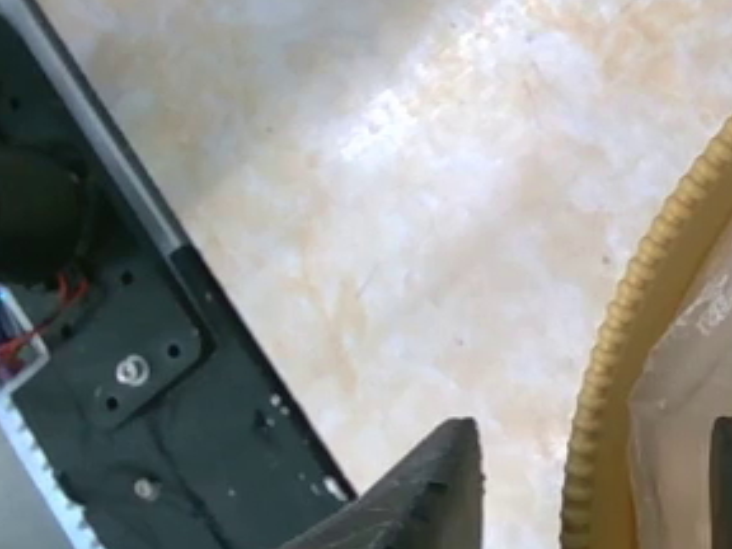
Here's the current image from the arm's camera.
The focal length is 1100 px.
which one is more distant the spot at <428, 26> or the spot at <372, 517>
Between the spot at <428, 26> and the spot at <372, 517>, the more distant from the lens is the spot at <428, 26>.

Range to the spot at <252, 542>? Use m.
Looking through the camera, the spot at <252, 542> is about 0.508 metres away.

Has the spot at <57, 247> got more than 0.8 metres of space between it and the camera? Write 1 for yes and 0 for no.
0

